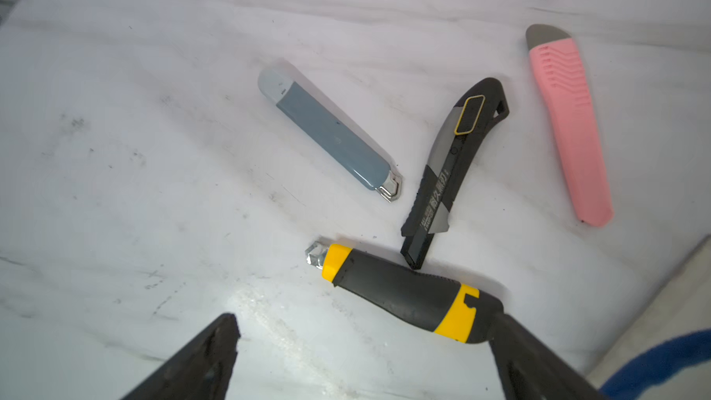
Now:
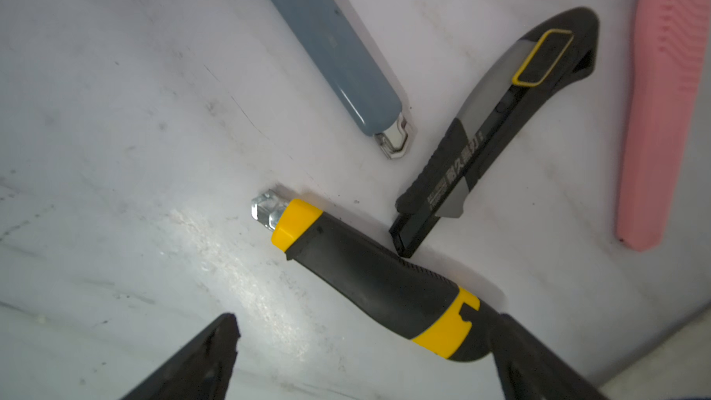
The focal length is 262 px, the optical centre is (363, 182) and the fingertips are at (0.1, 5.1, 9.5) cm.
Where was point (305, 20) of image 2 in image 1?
[320, 132]
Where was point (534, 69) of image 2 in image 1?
[465, 123]
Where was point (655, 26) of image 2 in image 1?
[544, 72]
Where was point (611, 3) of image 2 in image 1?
[514, 64]
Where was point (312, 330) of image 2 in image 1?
[361, 342]
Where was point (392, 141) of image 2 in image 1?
[388, 190]
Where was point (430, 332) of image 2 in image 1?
[446, 321]
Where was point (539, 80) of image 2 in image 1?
[471, 128]
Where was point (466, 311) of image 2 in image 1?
[469, 299]
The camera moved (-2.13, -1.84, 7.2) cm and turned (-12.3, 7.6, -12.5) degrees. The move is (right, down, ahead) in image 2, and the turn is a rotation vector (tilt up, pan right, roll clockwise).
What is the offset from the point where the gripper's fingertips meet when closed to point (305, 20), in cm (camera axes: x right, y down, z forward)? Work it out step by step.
Same point in image 1: (320, 132)
Lens distortion: small, but non-square pixels can throw off triangulation
Estimated depth ≈ 14.1 cm
Right of the camera ≈ -3.1 cm
Down from the camera ≈ -8.1 cm
From the fingertips = (right, down, depth) − fingertips = (-3.1, -8.1, 14.1) − (0.1, 5.1, 9.5) = (-3.2, -13.2, 4.6) cm
Between the fingers? no
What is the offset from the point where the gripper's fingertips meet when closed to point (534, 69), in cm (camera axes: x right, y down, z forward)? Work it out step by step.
Same point in image 1: (465, 123)
Lens distortion: small
With the camera's turn undone = (465, 123) rotated by (12.3, -7.6, 12.5) degrees = (449, 86)
Disparity in x = 449 − 534 = -85 px
Pixels from centre = 449 − 363 = 86 px
Depth = (focal length × move right − pixels from centre × move ahead) ÷ disparity = (262 × (-2.13) − 86 × 7.2) ÷ (-85) = (-558.06 − 619.2) ÷ (-85) = -1177.26 ÷ (-85) = 13.9 cm
Right of the camera ≈ 9.1 cm
Down from the camera ≈ -5.6 cm
From the fingertips = (right, down, depth) − fingertips = (9.1, -5.6, 13.9) − (0.1, 5.1, 9.5) = (9.0, -10.7, 4.4) cm
Between the fingers? no
